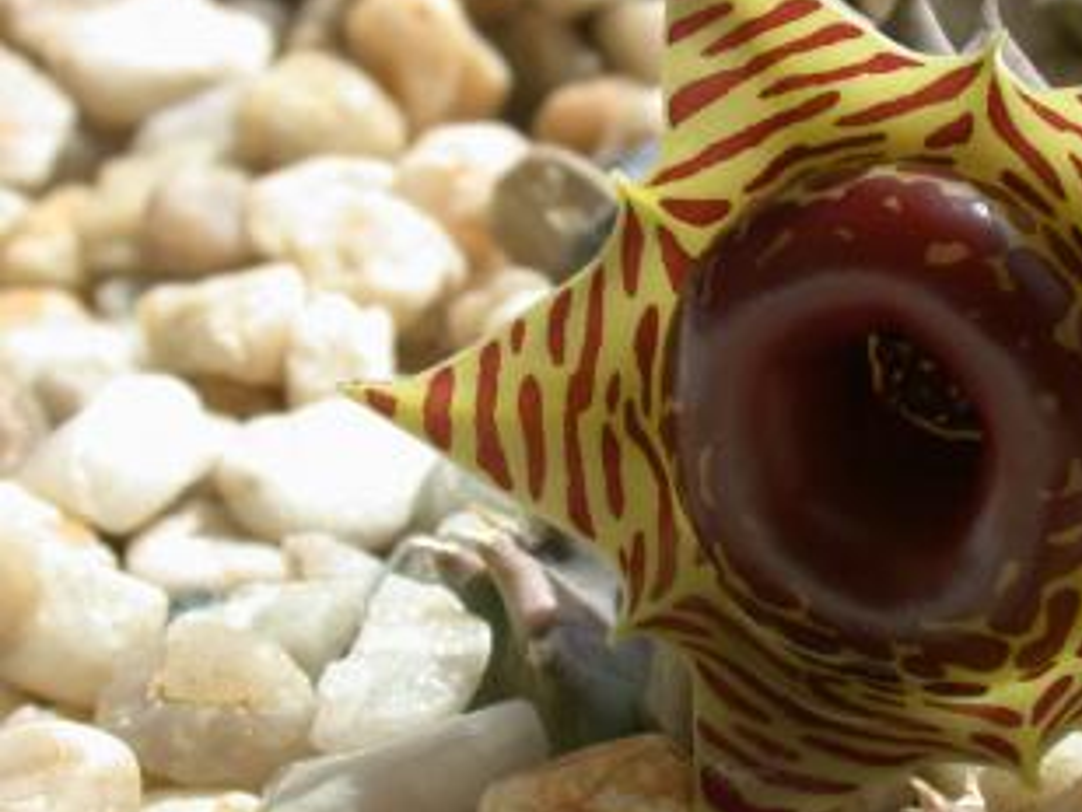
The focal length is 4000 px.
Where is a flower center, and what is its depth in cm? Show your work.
Pixel: (873, 404)
Opposite edges: (863, 176), (884, 638)
Size in pixels = √((884 - 863)² + (638 - 176)²) = 462 px
True size ≈ 1.9 cm
Depth = focal length · true size / size in pixels = 4000 · 1.9 / 462 = 16.5 cm
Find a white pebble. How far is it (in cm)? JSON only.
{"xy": [397, 792], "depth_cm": 18.7}
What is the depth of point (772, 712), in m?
0.176
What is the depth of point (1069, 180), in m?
0.162
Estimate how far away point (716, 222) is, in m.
0.170
